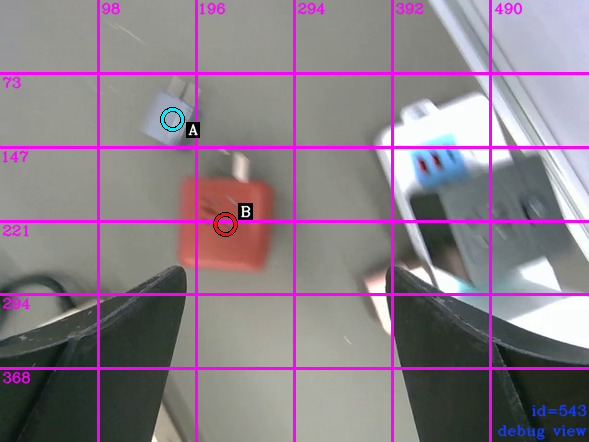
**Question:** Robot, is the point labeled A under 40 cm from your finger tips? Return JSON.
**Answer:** {"answer": true}

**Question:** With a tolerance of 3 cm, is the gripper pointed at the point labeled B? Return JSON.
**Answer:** {"answer": false}

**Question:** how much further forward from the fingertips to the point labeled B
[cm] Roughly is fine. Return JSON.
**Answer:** {"answer_cm": 7}

